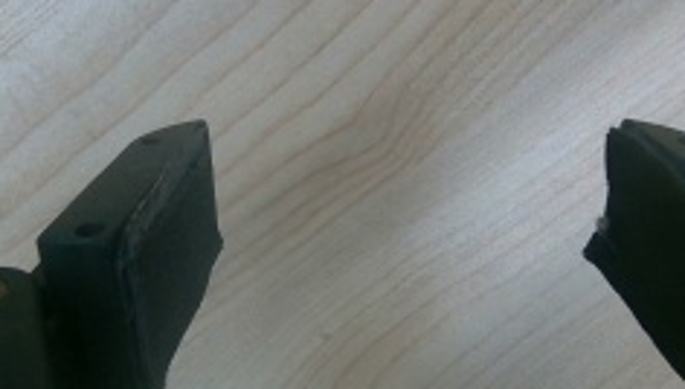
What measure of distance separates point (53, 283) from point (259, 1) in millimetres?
106

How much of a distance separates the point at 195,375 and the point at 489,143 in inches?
3.88

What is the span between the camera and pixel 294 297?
167mm

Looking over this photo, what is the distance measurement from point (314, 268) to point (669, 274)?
0.10 metres

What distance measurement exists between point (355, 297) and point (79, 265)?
0.10 m

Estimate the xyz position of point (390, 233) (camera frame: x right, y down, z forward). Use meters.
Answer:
(0.013, 0.010, 0.166)

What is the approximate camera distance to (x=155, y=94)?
0.16m

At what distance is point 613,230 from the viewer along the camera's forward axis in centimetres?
10.6

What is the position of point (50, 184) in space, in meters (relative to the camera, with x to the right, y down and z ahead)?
(-0.074, -0.003, 0.164)

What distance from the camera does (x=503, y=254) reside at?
16.7 cm

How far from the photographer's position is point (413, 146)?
164mm

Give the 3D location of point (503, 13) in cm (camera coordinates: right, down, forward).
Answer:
(4.2, -4.7, 16.1)

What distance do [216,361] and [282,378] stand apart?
1.8 cm

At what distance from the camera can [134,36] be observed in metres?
0.16

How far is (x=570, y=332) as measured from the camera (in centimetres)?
16.9

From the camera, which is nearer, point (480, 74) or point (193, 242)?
point (193, 242)

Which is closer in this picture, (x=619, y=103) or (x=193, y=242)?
(x=193, y=242)

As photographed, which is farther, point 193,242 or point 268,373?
point 268,373

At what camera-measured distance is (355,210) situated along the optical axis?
165 mm

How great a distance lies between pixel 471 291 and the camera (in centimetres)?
16.8

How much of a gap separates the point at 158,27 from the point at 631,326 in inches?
5.84
